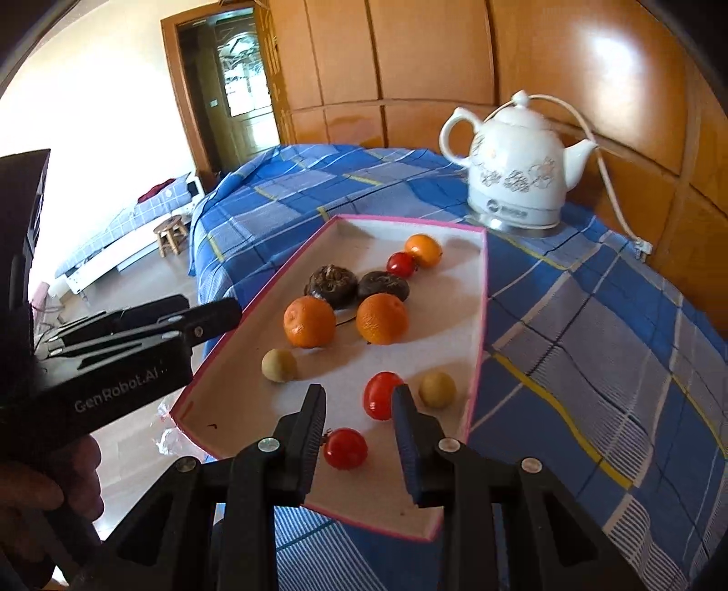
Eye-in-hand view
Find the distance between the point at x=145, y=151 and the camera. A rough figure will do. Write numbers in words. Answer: sixty-four inches
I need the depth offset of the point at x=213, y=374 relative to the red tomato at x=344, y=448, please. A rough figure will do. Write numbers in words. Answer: two inches
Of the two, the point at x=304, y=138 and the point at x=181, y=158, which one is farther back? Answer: the point at x=181, y=158
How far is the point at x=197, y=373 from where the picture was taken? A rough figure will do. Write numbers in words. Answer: seven inches
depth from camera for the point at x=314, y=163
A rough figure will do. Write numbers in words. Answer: twenty-seven inches
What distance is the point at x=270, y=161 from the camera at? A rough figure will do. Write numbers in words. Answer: twenty-eight inches
